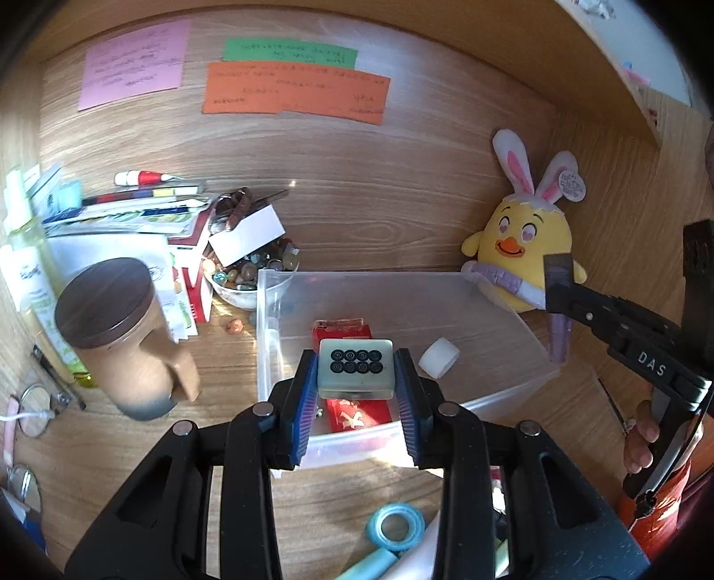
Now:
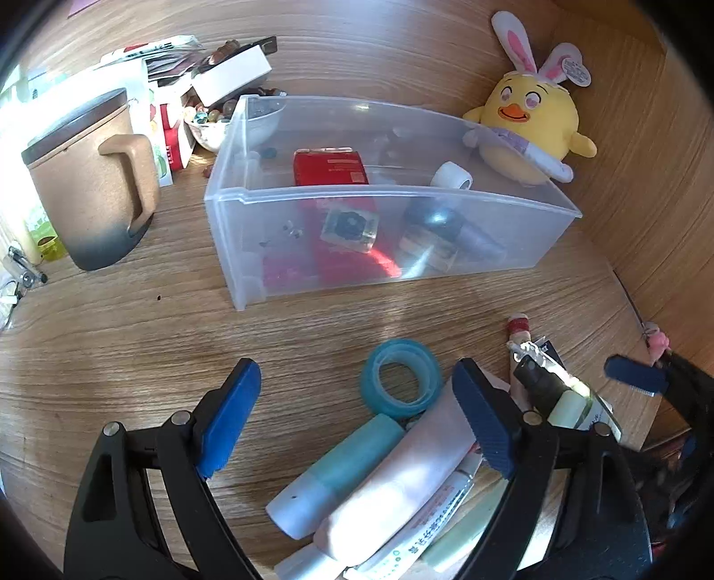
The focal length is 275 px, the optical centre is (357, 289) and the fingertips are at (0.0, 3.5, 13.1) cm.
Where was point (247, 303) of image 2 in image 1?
[282, 471]
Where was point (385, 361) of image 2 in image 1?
[386, 516]
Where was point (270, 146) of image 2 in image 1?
[286, 300]
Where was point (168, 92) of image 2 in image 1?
[188, 256]
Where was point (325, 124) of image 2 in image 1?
[337, 295]
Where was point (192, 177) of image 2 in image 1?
[216, 330]
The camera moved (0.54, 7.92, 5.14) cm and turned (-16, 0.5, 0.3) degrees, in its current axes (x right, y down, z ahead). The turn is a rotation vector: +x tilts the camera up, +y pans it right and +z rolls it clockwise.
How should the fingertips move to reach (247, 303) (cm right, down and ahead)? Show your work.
Same point in image 1: (282, 471)
Lens distortion: too large to triangulate
Depth by eye: about 15.0 cm
Right of the camera: about -6.3 cm
Down from the camera: about 0.8 cm
From the fingertips = (right, down, depth) - fingertips = (-6.3, 0.8, 15.0) - (0.0, 3.5, 13.1) = (-6.3, -2.7, 1.9) cm
If I closed now, would that point be between the fingertips? no
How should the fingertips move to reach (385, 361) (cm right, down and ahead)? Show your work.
Same point in image 1: (386, 516)
Lens distortion: too large to triangulate
Depth by eye: about 13.3 cm
Right of the camera = (x - centre x) * depth / focal length = (385 - 357) * 13.3 / 275 = 1.4 cm
Down from the camera = (y - centre y) * depth / focal length = (361 - 289) * 13.3 / 275 = 3.5 cm
From the fingertips = (right, down, depth) - fingertips = (1.4, 3.5, 13.3) - (0.0, 3.5, 13.1) = (1.4, 0.0, 0.2) cm
If I closed now, would that point be between the fingertips? yes
